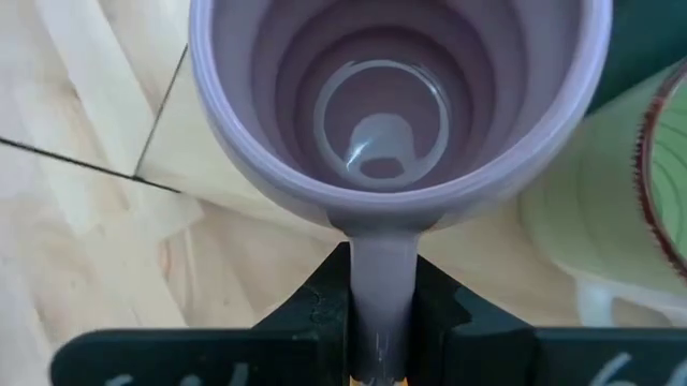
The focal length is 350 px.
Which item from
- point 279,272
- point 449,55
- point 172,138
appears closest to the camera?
point 449,55

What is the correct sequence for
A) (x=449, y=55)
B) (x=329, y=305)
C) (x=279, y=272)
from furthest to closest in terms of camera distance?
(x=279, y=272) → (x=449, y=55) → (x=329, y=305)

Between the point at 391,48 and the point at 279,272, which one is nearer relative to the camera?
the point at 391,48

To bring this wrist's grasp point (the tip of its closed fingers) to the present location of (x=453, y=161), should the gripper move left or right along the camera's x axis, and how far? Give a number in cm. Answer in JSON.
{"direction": "right", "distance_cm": 3.0}

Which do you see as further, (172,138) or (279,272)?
(279,272)

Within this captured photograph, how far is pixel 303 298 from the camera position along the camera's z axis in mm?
68

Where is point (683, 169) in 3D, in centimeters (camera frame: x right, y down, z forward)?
(19.4, -1.4, 19.5)

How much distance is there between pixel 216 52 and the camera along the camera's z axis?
78 mm

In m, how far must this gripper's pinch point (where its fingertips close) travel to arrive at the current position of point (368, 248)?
0.04

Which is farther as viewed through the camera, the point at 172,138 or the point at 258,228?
the point at 258,228

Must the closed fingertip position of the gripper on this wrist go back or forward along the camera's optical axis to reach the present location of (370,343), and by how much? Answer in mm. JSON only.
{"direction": "back", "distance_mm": 29}

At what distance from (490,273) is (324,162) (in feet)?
0.41

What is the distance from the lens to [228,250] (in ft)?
0.81

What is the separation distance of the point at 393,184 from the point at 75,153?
264 mm

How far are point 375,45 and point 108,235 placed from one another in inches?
9.38

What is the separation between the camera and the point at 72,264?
0.826 ft

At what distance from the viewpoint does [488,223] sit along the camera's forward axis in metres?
0.20

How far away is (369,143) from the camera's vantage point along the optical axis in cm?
13.5

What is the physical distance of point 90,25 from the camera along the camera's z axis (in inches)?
10.98

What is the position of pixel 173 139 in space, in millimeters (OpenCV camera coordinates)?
(-105, -34, 215)

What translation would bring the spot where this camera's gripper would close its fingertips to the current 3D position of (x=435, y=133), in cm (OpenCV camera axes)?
(2.6, -4.2, 2.5)

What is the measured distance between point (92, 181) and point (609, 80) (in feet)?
1.10

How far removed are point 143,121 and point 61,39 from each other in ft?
0.34

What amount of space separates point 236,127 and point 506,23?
0.08m

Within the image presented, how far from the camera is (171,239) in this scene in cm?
25.1

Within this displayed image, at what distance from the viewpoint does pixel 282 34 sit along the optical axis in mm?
105

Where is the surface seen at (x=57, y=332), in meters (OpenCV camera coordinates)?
(-0.203, 0.098, 0.245)
